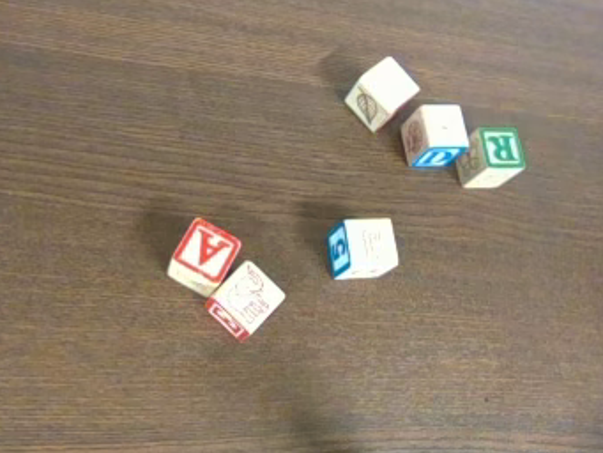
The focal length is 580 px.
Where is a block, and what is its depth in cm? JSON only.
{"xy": [382, 91], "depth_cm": 37.6}
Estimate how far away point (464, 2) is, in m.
0.45
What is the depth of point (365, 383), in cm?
35.2
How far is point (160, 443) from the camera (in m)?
0.32
